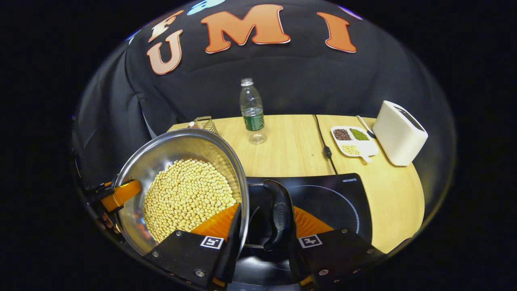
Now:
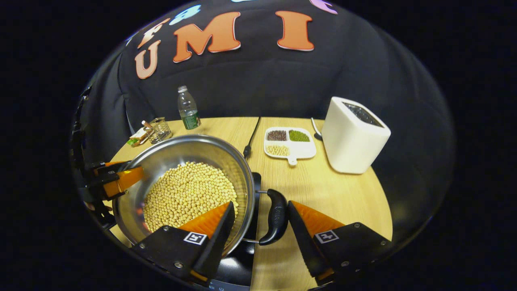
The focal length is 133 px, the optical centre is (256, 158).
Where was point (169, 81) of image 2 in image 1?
[199, 75]
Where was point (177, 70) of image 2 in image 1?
[211, 62]
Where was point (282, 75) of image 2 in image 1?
[330, 73]
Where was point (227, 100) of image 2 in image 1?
[274, 96]
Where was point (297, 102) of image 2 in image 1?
[343, 100]
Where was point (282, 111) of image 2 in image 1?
[330, 109]
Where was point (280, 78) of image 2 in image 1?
[328, 76]
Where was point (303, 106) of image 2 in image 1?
[348, 104]
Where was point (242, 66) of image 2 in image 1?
[290, 62]
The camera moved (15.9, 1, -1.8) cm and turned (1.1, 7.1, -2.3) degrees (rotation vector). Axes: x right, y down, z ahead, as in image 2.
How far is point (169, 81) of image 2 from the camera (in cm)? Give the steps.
Match in image 1: (199, 75)
Lens distortion: too large to triangulate
Estimated depth: about 46.8 cm
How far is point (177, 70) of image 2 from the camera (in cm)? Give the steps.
Match in image 1: (211, 62)
Lens distortion: too large to triangulate
Estimated depth: about 42.2 cm
